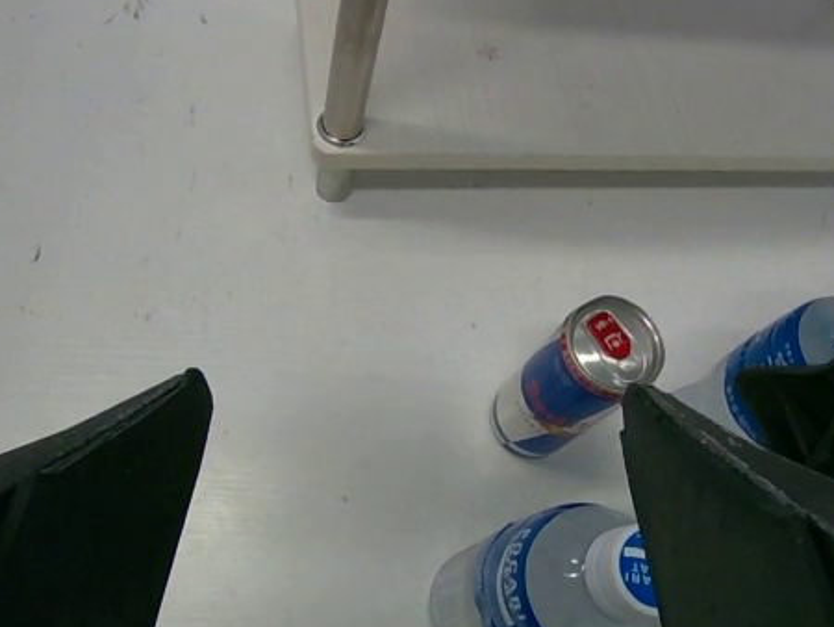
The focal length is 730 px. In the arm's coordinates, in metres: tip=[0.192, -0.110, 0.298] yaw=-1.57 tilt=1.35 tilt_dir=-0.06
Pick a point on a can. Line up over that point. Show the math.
Can: at (603, 351)
Where the gripper would land: (303, 565)
Offset right in the picture ≈ 0.123 m
Offset up in the picture ≈ 0.088 m
Picture right, in the arm's axes = (cos(yaw), sin(yaw)) = (cos(-1.57), sin(-1.57)) = (0.001, -1.000)
Picture up, in the arm's axes = (-sin(yaw), cos(yaw)) = (1.000, 0.001)
Move = offset right × picture right + offset up × picture up = 0.123 × (0.001, -1.000) + 0.088 × (1.000, 0.001) = (0.088, -0.123) m
Target = tip + move = (0.192, -0.110) + (0.088, -0.123) = (0.280, -0.233) m
Length of the move = √(0.088² + (-0.123)²) = 0.151 m
Lined up before moving (within 0.02 m)? 0.151 ≥ 0.02, so no
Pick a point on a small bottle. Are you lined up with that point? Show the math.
Small bottle: at (553, 594)
Where the gripper would land: (303, 565)
Offset right in the picture ≈ 0.078 m
Offset up in the picture ≈ -0.026 m
Picture right, in the arm's axes = (cos(yaw), sin(yaw)) = (cos(-1.57), sin(-1.57)) = (0.001, -1.000)
Picture up, in the arm's axes = (-sin(yaw), cos(yaw)) = (1.000, 0.001)
Move = offset right × picture right + offset up × picture up = 0.078 × (0.001, -1.000) + (-0.026) × (1.000, 0.001) = (-0.026, -0.078) m
Target = tip + move = (0.192, -0.110) + (-0.026, -0.078) = (0.166, -0.188) m
Length of the move = √((-0.026)² + (-0.078)²) = 0.082 m
Lined up (within 0.02 m)? 0.082 ≥ 0.02, so no
